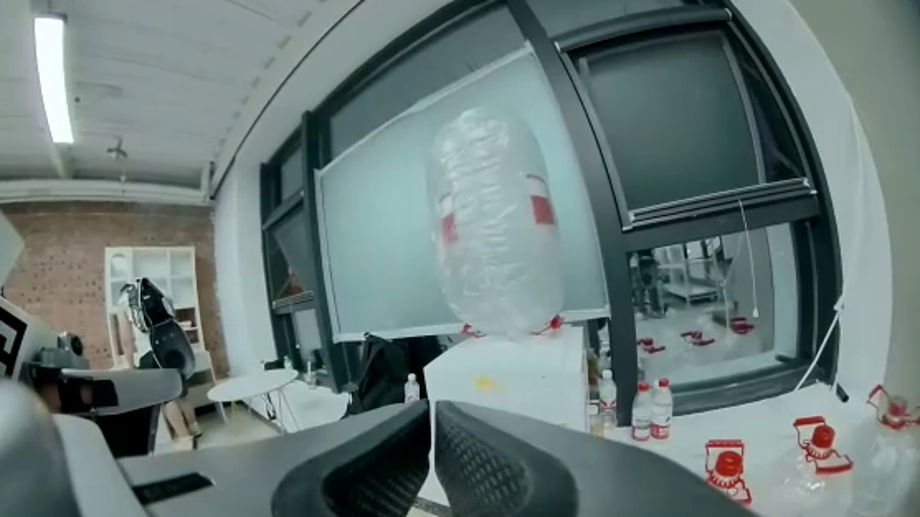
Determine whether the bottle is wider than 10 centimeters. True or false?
true
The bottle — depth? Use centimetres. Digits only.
46.5
